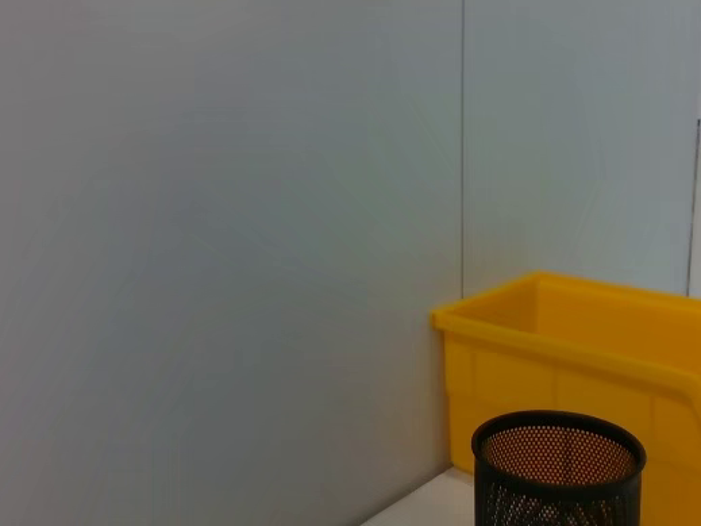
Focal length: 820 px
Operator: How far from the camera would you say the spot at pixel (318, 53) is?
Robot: About 0.456 m.
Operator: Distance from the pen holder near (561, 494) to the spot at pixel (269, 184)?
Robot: About 0.213 m.
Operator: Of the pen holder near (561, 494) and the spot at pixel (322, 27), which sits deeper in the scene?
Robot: The spot at pixel (322, 27).
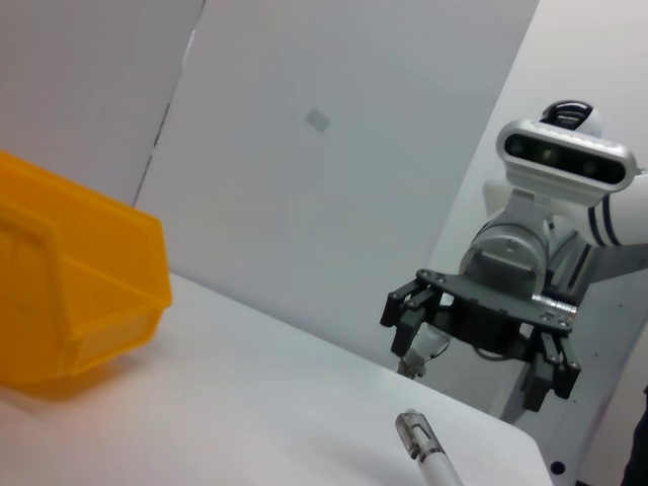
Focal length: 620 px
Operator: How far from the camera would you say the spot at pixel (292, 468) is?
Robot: About 0.457 m.
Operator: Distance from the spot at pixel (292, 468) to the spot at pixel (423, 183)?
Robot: About 0.442 m.
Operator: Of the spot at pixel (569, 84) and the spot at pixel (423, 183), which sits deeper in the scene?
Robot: The spot at pixel (569, 84).
